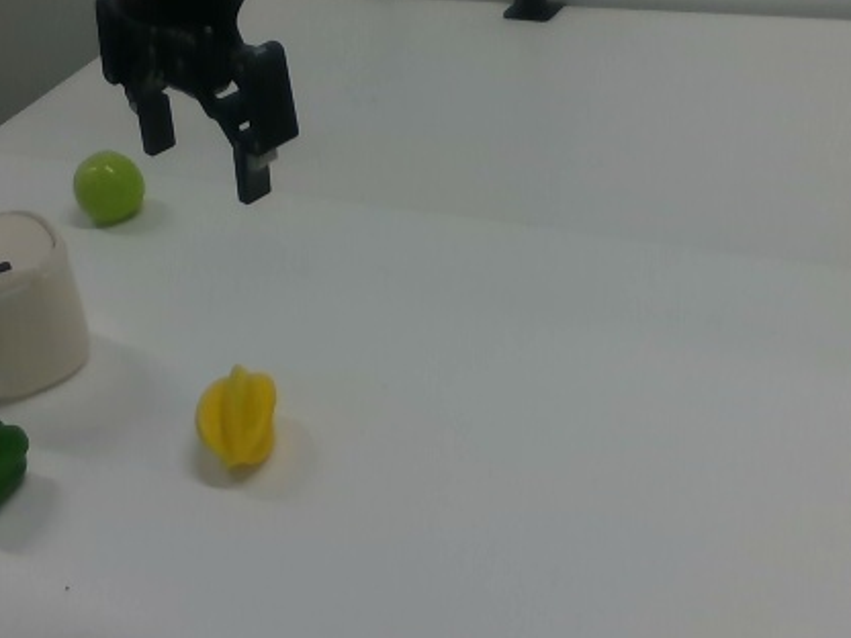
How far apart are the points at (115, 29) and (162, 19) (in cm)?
8.5
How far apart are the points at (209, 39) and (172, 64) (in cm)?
3.3
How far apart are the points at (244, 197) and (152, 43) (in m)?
0.104
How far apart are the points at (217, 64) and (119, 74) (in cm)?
10.7
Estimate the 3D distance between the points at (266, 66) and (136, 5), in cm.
7.9
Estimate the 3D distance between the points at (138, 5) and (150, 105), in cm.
11.1
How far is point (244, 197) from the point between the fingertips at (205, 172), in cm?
5.0
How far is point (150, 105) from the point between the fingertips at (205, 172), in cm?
5.6
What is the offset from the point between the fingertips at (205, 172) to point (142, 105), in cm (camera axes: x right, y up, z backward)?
-4.0, 4.3, -0.2
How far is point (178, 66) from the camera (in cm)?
71.3
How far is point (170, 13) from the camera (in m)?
0.680
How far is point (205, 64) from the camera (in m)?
0.708
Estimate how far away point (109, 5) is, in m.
0.753
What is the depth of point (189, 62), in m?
0.710
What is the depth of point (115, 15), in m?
0.755
